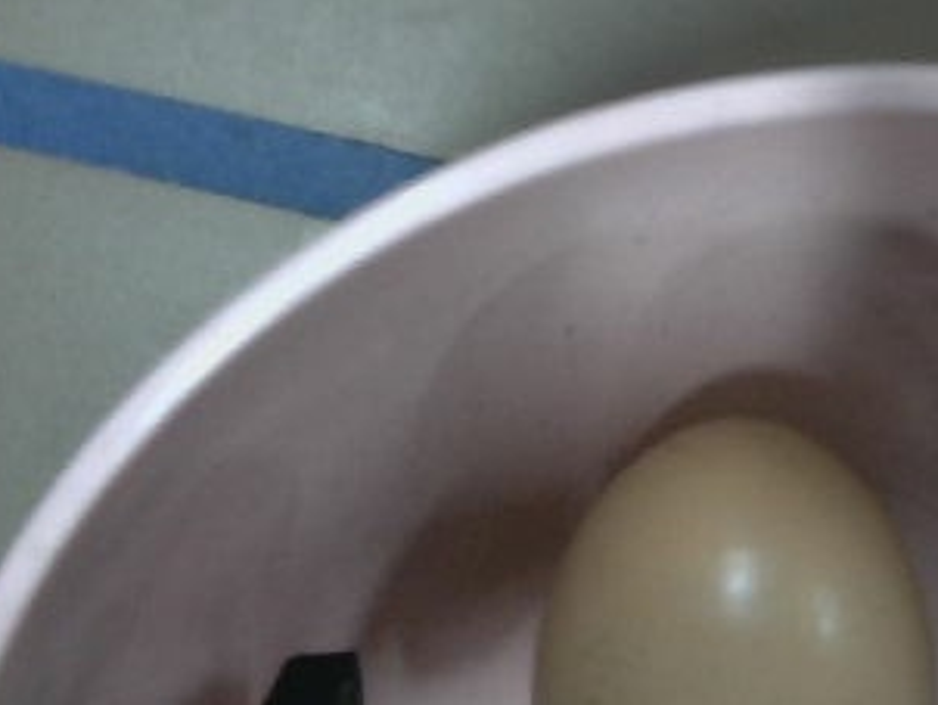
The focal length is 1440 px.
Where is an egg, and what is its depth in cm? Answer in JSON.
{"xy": [731, 653], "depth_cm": 14.3}
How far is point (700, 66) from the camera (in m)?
0.17
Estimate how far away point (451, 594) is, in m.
0.17
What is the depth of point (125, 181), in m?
0.17
